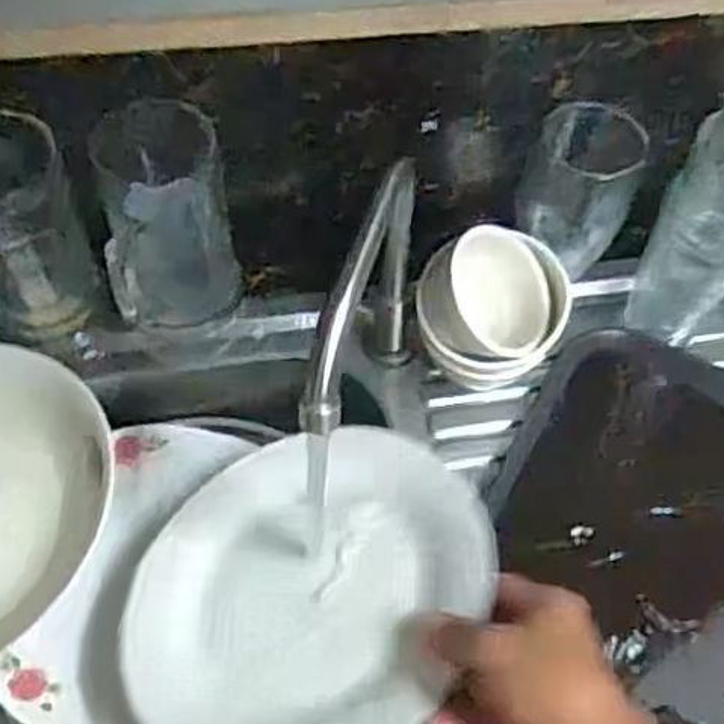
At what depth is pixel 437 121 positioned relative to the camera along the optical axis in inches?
26.88

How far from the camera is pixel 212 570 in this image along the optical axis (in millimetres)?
619

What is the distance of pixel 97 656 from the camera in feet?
2.17

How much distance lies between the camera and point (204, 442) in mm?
723

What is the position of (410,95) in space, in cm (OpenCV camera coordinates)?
(3.7, -20.1, 66.9)

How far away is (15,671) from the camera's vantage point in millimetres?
646

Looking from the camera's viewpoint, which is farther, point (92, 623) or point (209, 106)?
point (92, 623)

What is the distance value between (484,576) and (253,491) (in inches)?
7.55

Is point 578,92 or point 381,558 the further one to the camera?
point 578,92

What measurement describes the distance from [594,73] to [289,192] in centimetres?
25.0

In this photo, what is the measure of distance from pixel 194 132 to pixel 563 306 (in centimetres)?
28.9

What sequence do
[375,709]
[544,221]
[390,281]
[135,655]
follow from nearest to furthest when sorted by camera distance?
[375,709] < [135,655] < [390,281] < [544,221]

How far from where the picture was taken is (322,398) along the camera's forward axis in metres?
0.47

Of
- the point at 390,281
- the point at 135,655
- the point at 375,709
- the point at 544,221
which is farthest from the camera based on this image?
the point at 544,221

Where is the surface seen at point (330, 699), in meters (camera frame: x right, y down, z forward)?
(-0.019, 0.200, 0.529)

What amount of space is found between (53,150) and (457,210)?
0.31m

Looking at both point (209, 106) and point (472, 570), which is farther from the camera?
point (209, 106)

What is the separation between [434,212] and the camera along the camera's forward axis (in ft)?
2.36

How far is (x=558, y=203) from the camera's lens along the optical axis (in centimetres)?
71.8

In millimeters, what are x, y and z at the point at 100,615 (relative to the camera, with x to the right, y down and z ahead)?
(-195, 190, 673)

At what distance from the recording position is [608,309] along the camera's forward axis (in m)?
0.75

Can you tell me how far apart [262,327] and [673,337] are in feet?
1.13

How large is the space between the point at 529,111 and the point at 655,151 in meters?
0.10
